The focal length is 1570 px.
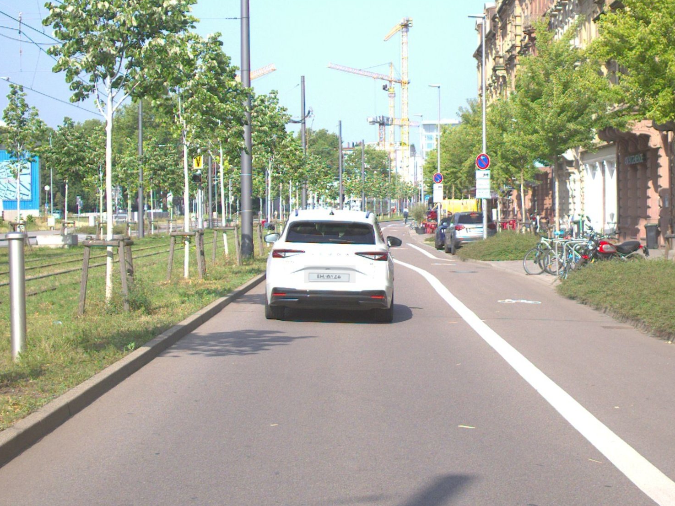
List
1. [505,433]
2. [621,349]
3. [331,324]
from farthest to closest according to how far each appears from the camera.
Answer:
[331,324] > [621,349] > [505,433]

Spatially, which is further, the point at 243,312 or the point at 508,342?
the point at 243,312

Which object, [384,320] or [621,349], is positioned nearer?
[621,349]

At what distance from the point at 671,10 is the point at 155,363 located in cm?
1861

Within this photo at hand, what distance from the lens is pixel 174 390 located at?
43.0ft

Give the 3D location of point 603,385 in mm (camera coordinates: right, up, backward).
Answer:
(2452, -1215, -14425)

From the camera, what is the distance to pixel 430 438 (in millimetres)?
10789

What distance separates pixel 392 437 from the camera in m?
10.8

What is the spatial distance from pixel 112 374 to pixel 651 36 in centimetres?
1948

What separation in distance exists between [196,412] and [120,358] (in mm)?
3276

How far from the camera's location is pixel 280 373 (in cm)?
1469

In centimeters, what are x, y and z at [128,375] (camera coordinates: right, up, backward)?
(-182, -106, -1373)

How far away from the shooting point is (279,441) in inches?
412

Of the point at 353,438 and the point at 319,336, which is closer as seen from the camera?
the point at 353,438

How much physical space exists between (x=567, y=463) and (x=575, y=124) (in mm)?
41202

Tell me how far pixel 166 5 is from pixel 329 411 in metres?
10.7

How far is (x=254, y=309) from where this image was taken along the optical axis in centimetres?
2377

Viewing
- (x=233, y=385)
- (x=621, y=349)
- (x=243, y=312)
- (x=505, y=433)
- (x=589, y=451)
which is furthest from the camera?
(x=243, y=312)

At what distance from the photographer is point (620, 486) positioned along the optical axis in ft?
29.6

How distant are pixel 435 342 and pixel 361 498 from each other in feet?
33.6

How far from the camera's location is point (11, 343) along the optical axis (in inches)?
673

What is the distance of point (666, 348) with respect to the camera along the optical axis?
18.7 meters

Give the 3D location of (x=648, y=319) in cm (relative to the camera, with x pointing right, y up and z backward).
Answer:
(458, -97, -2305)
